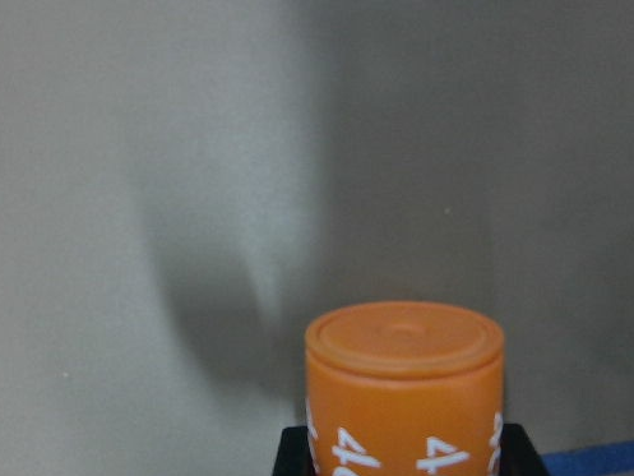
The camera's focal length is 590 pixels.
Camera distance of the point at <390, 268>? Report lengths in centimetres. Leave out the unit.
15.8

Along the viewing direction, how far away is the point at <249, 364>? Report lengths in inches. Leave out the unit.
6.6

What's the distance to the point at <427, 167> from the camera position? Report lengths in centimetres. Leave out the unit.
15.2

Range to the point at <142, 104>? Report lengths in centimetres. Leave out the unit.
15.5

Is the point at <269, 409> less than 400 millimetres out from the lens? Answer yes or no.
yes

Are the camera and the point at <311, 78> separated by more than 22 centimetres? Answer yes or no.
no

